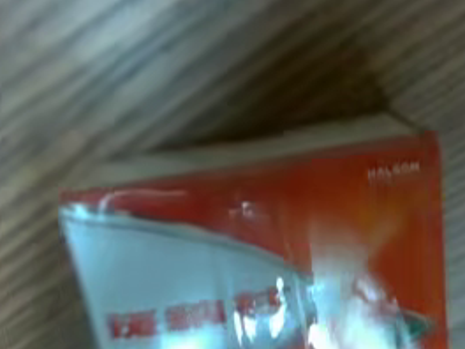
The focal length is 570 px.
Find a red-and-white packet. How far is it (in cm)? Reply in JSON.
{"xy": [259, 263], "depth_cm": 10.8}
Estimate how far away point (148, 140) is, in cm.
13.0
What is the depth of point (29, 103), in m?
0.128
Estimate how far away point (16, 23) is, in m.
0.122
